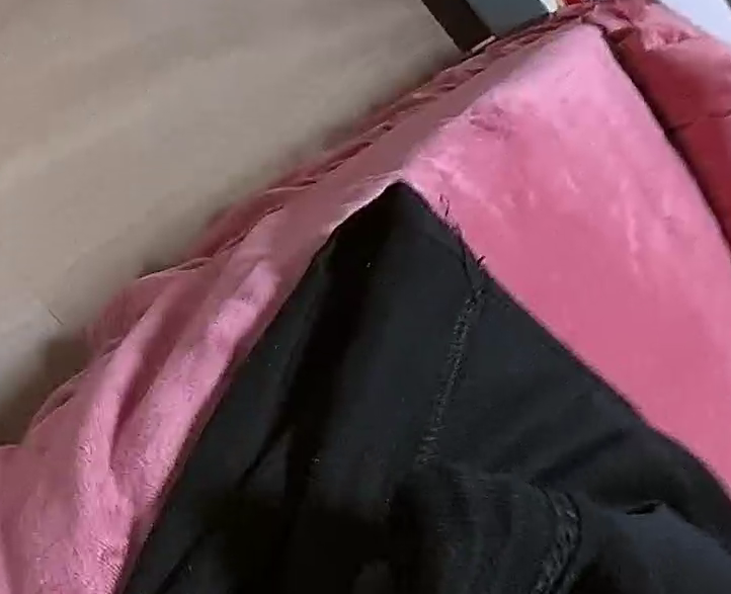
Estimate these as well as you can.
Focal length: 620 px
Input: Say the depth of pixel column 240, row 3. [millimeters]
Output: 1015 mm
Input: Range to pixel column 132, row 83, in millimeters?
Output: 785 mm
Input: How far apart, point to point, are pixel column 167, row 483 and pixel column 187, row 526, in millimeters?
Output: 16 mm
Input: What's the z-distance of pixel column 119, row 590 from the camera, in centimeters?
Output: 11.4 cm
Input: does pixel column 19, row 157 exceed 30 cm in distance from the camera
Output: yep
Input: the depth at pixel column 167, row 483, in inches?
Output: 5.4 in
